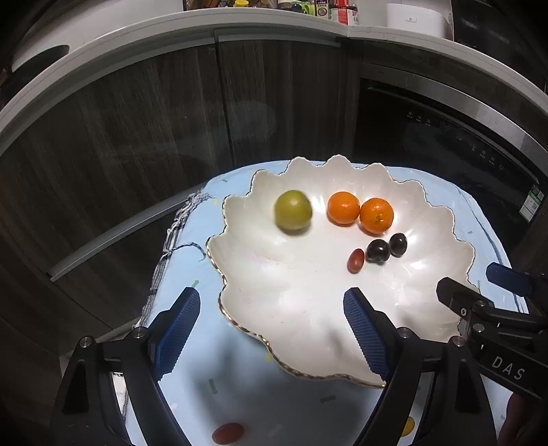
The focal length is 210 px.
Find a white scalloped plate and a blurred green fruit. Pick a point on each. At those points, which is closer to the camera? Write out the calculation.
White scalloped plate: pixel (291, 309), depth ≈ 19.6 cm
Blurred green fruit: pixel (293, 209), depth ≈ 23.8 cm
Compare the depths: 19.6 < 23.8
Closer to the camera: white scalloped plate
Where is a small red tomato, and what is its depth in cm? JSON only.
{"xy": [355, 261], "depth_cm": 21.7}
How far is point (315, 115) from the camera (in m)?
0.516
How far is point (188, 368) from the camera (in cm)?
16.0
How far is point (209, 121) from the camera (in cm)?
38.1
